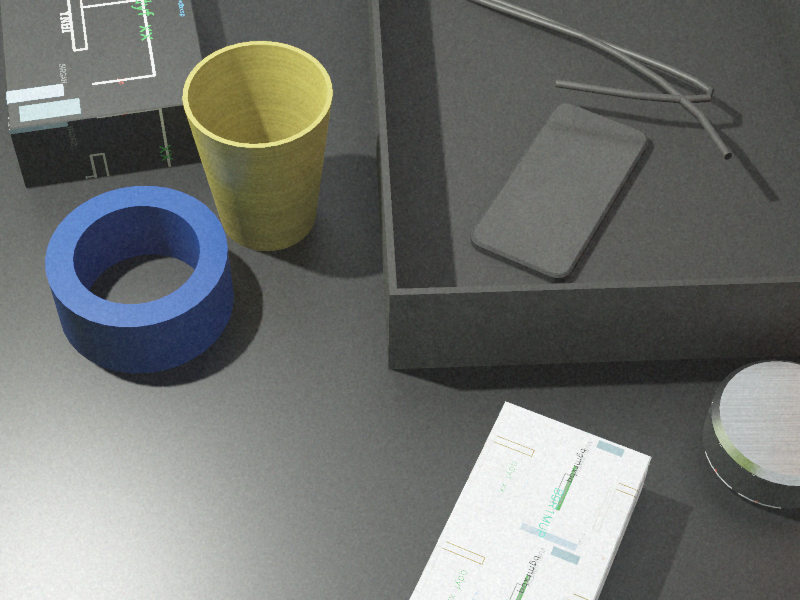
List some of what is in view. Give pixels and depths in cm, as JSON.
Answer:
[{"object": "phone", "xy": [559, 192], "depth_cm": 94.9}]

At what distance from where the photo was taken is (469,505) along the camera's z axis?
779 millimetres

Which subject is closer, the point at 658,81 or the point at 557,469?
the point at 557,469

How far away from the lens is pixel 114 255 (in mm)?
915

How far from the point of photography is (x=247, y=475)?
830mm

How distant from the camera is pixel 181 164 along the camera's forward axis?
3.189 ft

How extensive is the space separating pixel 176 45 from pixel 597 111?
0.294 meters

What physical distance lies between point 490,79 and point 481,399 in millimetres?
270

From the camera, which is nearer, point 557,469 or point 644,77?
point 557,469

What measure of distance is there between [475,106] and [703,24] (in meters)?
0.192

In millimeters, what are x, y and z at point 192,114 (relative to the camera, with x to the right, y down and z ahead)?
(-122, -109, 847)

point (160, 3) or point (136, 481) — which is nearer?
point (136, 481)

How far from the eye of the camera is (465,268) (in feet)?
3.018

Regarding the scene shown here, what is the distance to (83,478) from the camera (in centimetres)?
82.7

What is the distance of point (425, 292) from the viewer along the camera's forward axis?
81.7cm

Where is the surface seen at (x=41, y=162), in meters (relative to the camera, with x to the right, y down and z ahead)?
(-0.235, -0.090, 0.942)

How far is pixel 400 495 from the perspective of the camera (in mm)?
823

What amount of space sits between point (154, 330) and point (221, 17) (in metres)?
0.318
